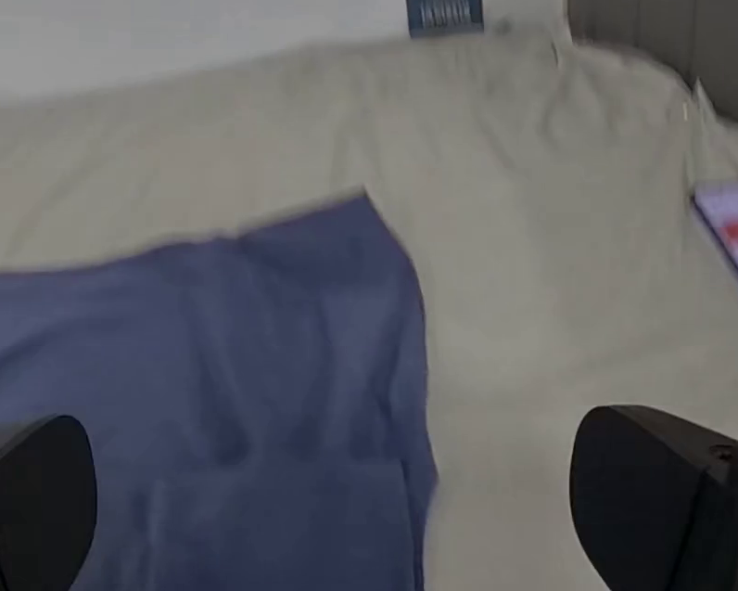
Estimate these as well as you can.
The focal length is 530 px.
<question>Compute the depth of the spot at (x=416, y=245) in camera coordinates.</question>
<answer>502 millimeters</answer>
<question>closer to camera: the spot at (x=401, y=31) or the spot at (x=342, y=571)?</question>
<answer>the spot at (x=342, y=571)</answer>
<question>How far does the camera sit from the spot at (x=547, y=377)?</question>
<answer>381 millimeters</answer>
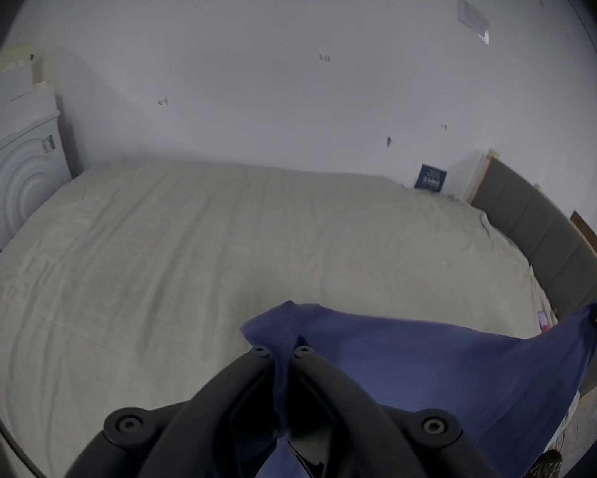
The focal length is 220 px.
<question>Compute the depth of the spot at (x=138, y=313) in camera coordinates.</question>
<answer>289 millimeters</answer>
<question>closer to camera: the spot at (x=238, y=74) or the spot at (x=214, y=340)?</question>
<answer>the spot at (x=214, y=340)</answer>
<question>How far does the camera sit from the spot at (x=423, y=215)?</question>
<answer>717 millimeters</answer>
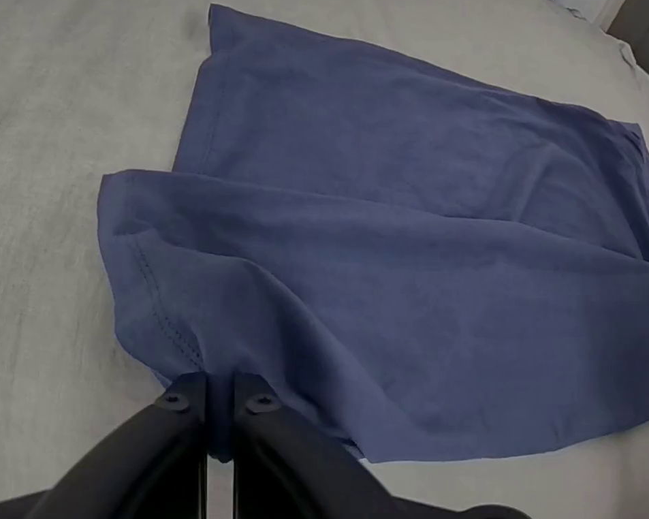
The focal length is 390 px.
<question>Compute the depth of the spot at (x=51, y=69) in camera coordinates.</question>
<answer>201 millimeters</answer>
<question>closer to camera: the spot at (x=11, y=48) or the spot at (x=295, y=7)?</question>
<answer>the spot at (x=11, y=48)</answer>
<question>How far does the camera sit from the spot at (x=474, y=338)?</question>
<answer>208 millimeters</answer>
